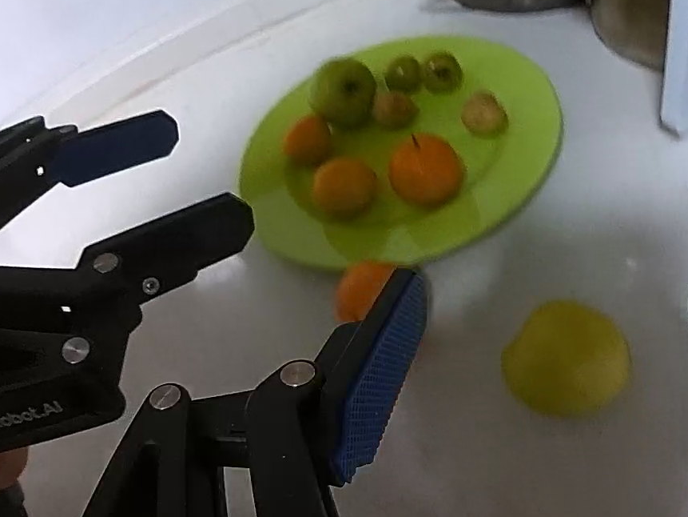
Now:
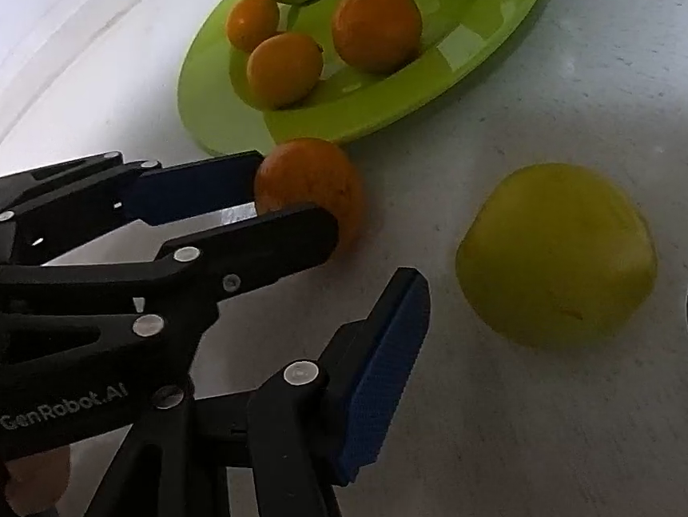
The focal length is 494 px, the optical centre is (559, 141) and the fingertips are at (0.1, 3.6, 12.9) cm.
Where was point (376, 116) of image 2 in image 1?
[426, 249]
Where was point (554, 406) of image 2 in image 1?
[557, 455]
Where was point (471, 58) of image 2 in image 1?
[499, 210]
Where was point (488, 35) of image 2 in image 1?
[511, 187]
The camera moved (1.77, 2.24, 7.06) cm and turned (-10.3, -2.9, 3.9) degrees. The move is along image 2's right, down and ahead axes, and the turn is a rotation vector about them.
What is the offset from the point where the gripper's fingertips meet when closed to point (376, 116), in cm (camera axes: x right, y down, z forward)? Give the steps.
Match in image 1: (426, 249)
Lens distortion: small
With the camera's turn undone = (426, 249) rotated by (10.3, 2.9, -3.9) degrees = (460, 165)
Parallax in x = 460 - 376 = 84 px
Pixels from centre = 460 - 559 = -99 px
Depth = (focal length * move right - pixels from centre * move ahead) / parallax = (494 * 1.77 - (-99) * 7.06) / 84 = (874.38 - (-698.94)) / 84 = 1573.32 / 84 = 18.7 cm
Right of the camera ≈ -7.3 cm
Down from the camera ≈ -1.0 cm
From the fingertips = (right, down, depth) - fingertips = (-7.3, -1.0, 18.7) - (0.1, 3.6, 12.9) = (-7.4, -4.6, 5.8) cm
If I closed now, would that point be between the fingertips? no
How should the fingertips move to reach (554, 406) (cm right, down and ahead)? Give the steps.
Match in image 1: (557, 455)
Lens distortion: too large to triangulate
Depth ≈ 12.6 cm
Right of the camera ≈ -0.1 cm
Down from the camera ≈ 7.5 cm
From the fingertips = (right, down, depth) - fingertips = (-0.1, 7.5, 12.6) - (0.1, 3.6, 12.9) = (-0.2, 3.9, -0.3) cm
If I closed now, would that point be between the fingertips? no
